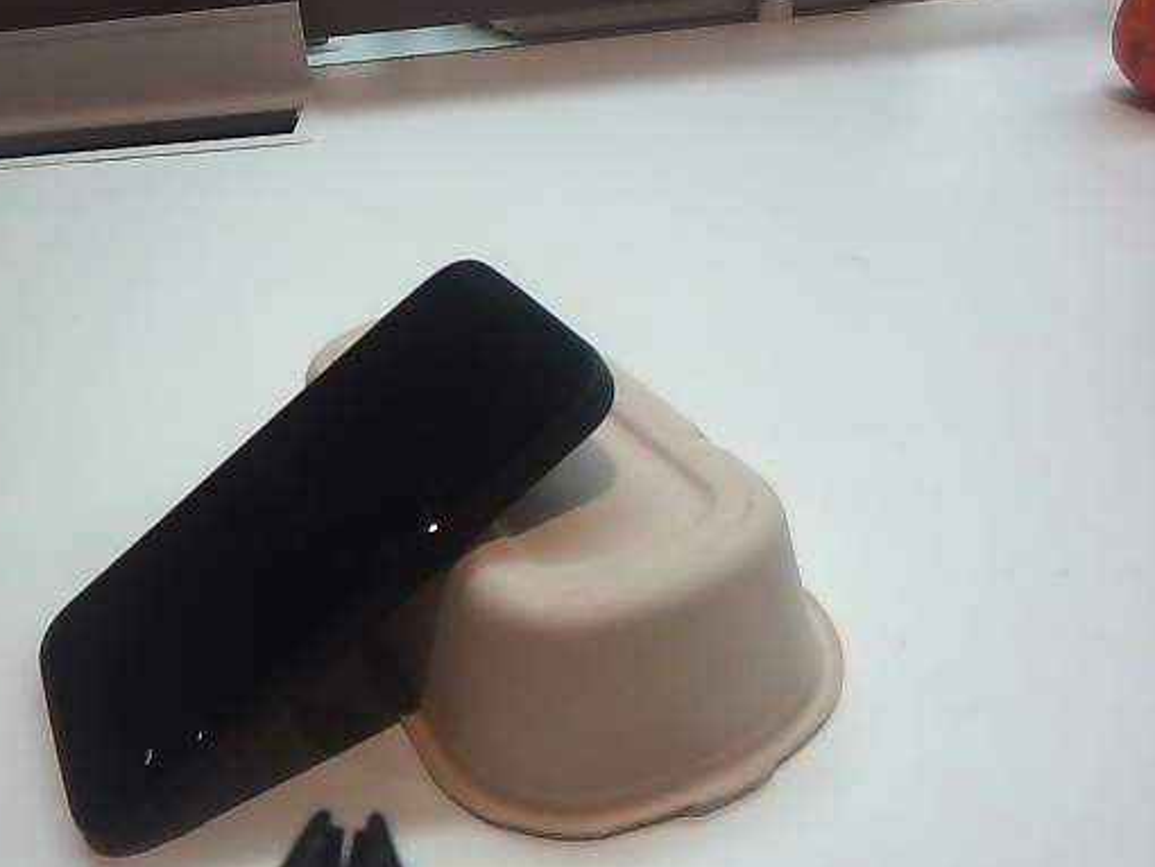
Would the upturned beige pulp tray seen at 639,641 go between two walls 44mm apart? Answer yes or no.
No

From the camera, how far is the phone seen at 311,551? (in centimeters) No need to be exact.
25cm

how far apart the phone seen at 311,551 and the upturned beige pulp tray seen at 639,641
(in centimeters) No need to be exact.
8cm

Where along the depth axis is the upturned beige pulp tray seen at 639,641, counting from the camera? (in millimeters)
222mm

